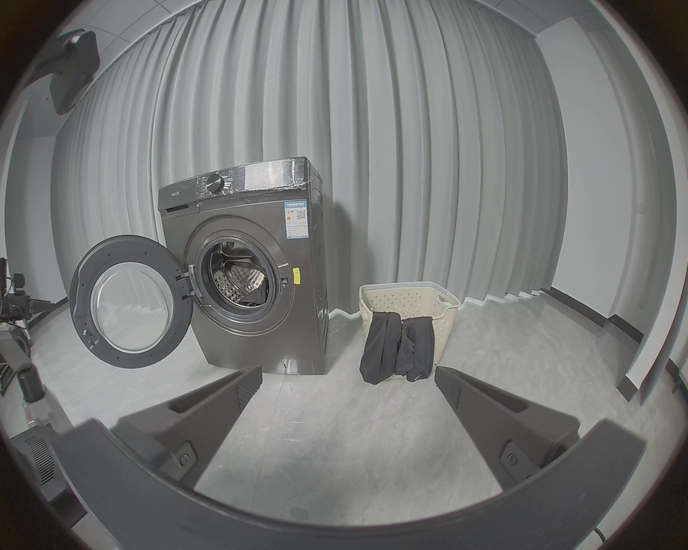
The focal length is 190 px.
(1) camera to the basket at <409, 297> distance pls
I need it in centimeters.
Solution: 86.6
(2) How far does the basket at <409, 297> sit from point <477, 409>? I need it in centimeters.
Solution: 84.8
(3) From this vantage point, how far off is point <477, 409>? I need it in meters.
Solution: 0.058
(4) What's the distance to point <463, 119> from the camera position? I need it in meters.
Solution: 0.851
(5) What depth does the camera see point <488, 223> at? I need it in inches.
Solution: 43.2
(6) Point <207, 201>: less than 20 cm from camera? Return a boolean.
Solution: false
